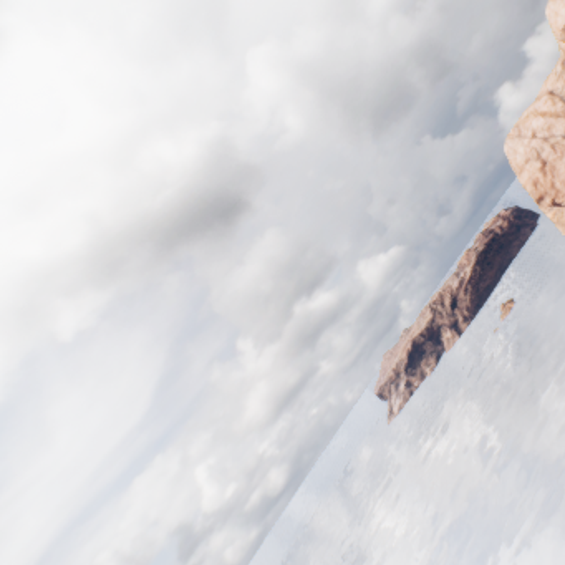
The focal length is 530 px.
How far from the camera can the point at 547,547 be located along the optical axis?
187 ft

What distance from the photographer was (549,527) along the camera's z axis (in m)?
58.8

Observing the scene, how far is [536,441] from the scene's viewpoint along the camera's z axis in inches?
2944

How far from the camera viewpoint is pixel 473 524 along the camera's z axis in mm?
79770

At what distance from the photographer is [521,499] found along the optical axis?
227ft

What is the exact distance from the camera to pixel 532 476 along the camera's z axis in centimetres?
6978

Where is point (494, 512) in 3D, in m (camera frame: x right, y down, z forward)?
(29.95, 30.81, 74.77)

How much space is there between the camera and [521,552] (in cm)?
6191

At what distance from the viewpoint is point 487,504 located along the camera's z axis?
7860 centimetres

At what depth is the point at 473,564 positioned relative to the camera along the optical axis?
72436 millimetres
